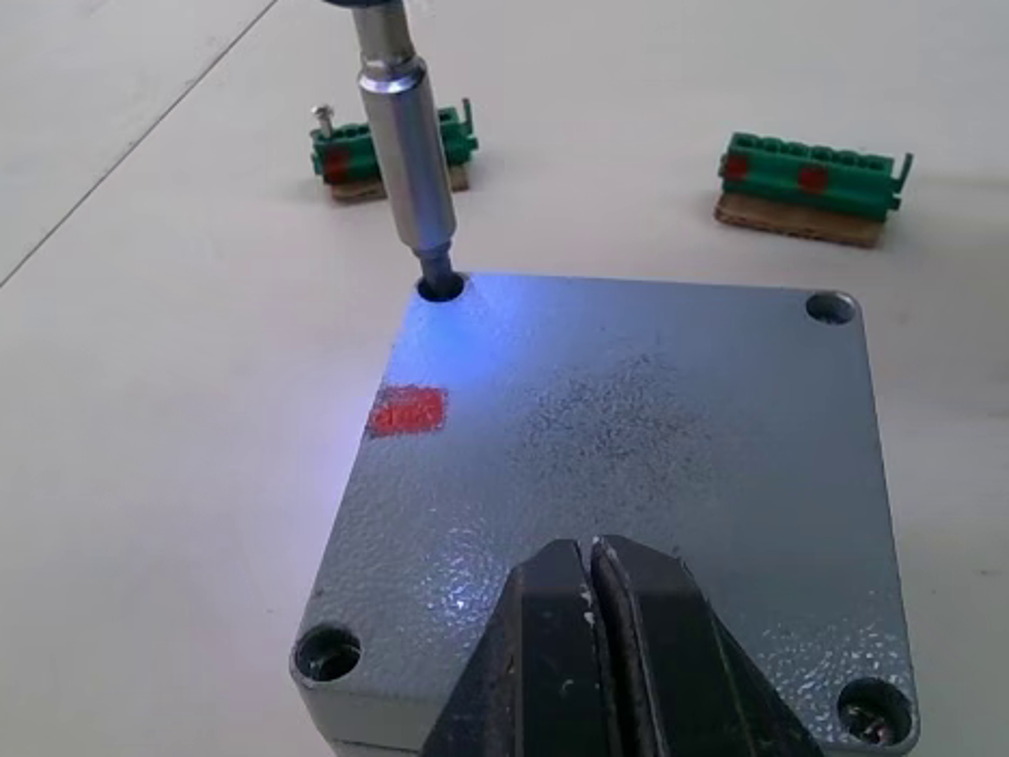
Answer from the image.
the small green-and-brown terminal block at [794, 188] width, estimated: 2.3 cm
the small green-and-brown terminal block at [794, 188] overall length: 4.5 cm
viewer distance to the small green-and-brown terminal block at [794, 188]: 22.0 cm
